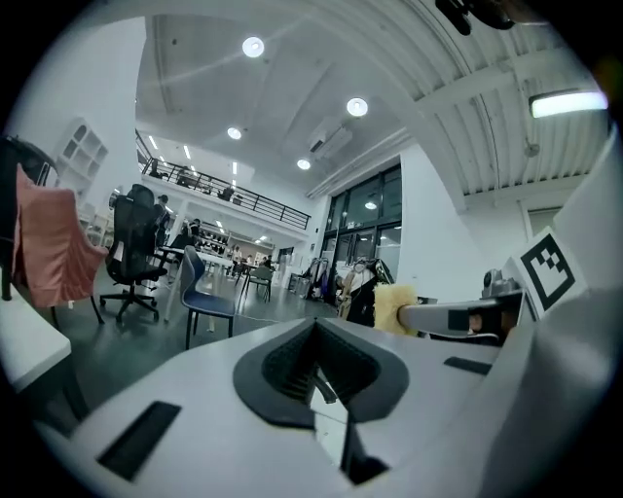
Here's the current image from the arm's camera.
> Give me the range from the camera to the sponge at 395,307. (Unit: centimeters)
About 15.1 centimeters
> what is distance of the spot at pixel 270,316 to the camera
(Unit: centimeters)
About 213.6 centimeters
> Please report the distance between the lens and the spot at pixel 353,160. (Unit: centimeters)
About 385.8 centimeters
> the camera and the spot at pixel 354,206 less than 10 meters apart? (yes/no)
Yes
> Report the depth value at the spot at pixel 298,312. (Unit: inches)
About 106.9 inches
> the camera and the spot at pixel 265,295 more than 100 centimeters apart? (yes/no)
Yes
